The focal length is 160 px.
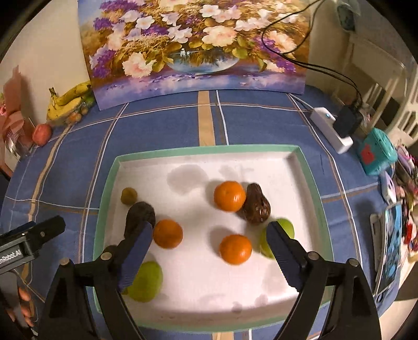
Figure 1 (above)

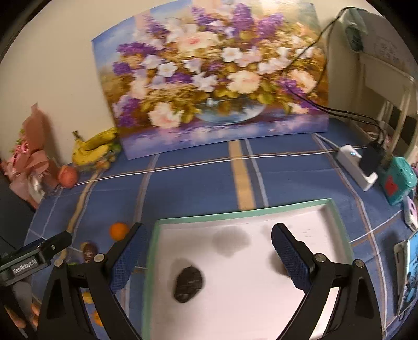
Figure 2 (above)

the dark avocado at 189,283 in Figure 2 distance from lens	6.7 in
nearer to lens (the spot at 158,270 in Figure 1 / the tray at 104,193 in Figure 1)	the spot at 158,270 in Figure 1
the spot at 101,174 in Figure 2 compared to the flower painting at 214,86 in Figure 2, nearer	the flower painting at 214,86 in Figure 2
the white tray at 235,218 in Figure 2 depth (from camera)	9.4 in
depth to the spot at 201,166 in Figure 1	9.4 in
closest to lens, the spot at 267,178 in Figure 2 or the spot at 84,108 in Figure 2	the spot at 267,178 in Figure 2
